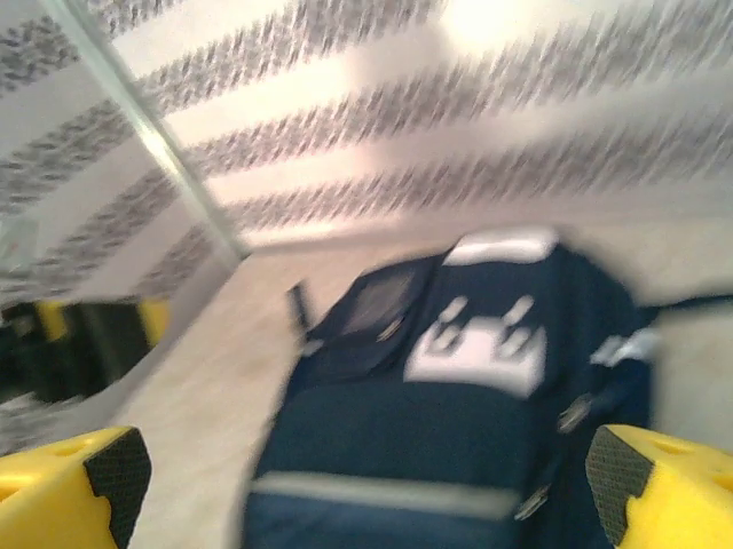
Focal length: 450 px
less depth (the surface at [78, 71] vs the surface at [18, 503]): surface at [18, 503]
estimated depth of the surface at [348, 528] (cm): 32
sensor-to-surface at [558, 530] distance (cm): 28
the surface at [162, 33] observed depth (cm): 70
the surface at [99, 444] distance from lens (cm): 8
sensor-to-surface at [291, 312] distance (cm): 72
